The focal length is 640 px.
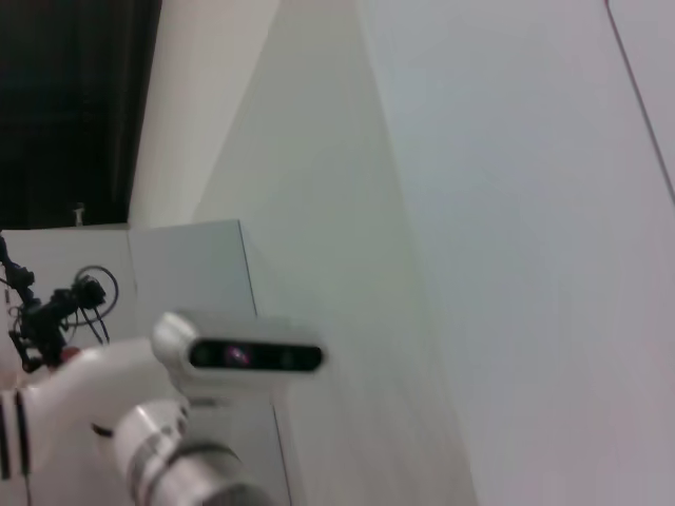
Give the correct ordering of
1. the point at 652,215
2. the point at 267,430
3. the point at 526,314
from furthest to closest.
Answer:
the point at 267,430 > the point at 526,314 > the point at 652,215

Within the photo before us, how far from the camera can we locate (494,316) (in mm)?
798

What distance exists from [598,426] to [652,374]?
9.2cm

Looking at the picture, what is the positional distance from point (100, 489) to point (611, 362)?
170.4 centimetres

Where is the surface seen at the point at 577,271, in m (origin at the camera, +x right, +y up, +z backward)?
(0.239, -0.017, -0.659)

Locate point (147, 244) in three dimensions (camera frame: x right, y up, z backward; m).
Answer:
(-0.812, 0.044, -2.636)

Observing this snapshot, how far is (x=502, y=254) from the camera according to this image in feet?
2.555

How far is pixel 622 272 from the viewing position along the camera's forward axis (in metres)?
0.605

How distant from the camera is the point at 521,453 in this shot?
0.753 metres

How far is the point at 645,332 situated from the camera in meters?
0.578

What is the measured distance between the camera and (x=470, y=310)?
2.771 feet

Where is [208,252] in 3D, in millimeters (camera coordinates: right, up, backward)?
(-569, 9, -2666)

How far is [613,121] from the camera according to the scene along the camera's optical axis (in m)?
0.629

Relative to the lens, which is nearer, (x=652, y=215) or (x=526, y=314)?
(x=652, y=215)

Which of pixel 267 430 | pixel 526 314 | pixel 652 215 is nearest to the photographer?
pixel 652 215

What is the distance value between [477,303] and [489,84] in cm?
27.8

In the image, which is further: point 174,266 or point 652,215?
point 174,266

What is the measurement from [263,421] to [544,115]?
5.404 feet

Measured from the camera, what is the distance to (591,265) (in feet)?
2.103

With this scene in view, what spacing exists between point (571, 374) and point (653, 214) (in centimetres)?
19.2

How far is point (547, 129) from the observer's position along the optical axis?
27.98 inches

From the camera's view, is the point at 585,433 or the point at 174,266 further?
the point at 174,266

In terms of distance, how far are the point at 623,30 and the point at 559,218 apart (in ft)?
0.634
